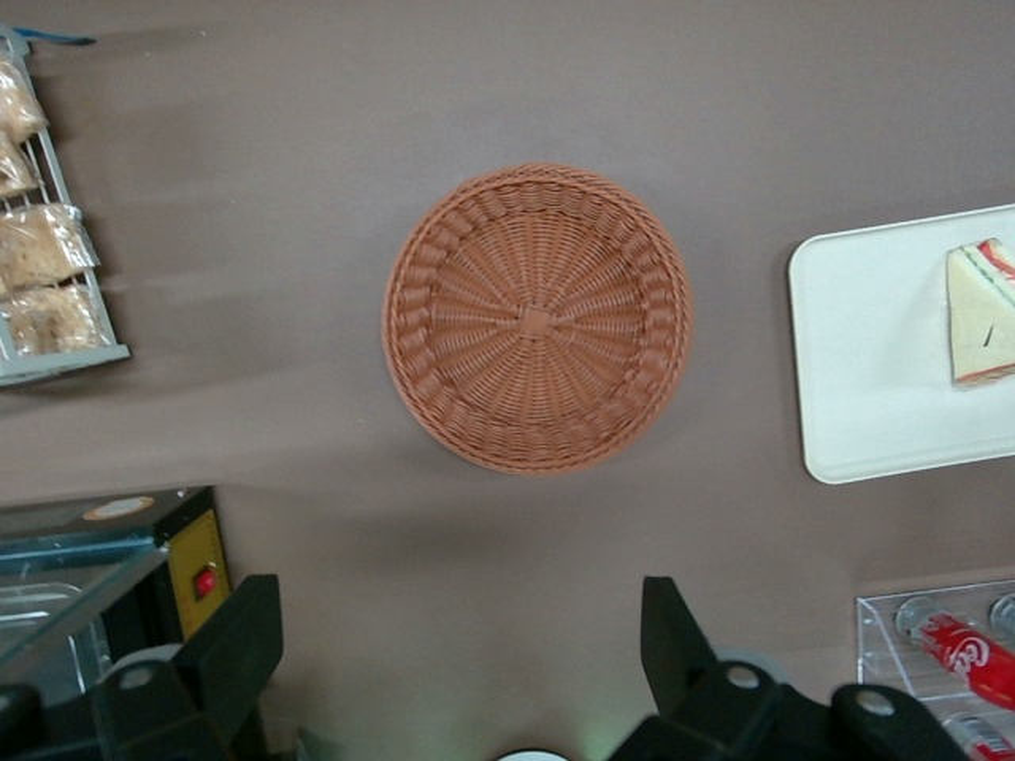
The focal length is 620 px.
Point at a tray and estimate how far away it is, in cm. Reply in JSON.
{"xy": [882, 411], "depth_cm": 65.9}
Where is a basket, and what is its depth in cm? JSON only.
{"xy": [536, 302], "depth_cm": 62.0}
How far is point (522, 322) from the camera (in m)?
0.624
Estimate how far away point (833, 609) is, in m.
0.696
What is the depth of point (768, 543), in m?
0.682
